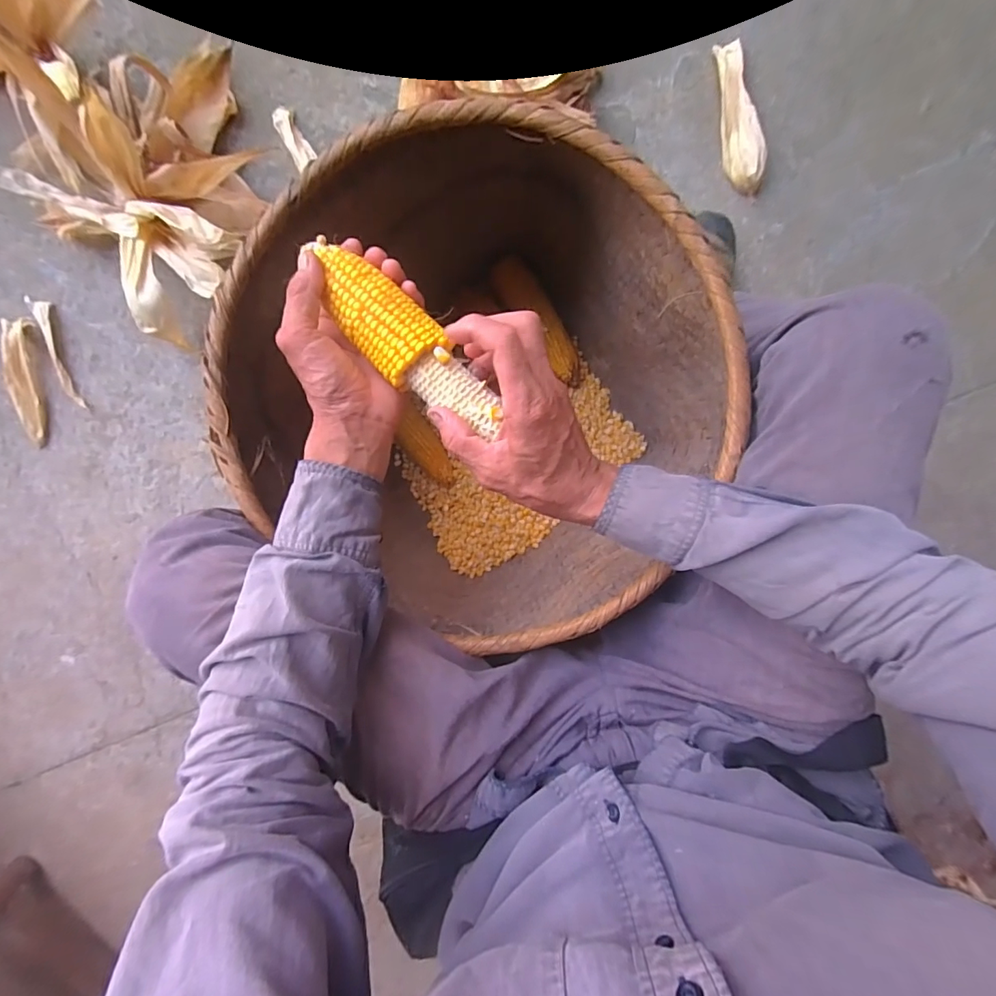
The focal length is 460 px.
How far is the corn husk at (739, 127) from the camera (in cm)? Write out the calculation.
Edge pixels: (734, 39), (747, 196)
True size ~ 24.6 cm
Apparent size = sqrt((747 - 734)**2 + (196 - 39)**2) = 158 px
Distance from the camera = focal length * true size / apparent size = 460 * 24.6 / 158 = 71.6 cm
